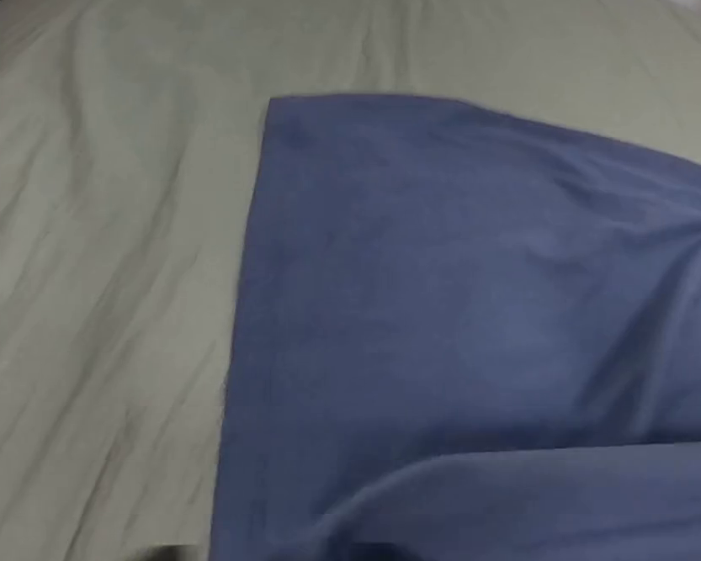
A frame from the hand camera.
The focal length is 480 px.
Tell me how far into the scene the surface at (103, 519) sits, measured from the camera. (in metres)

0.146

Now determine: the surface at (181, 447) or the surface at (123, 325), which is farther from the camera?

surface at (123, 325)

distance from camera to the surface at (84, 106), in metres?

0.308

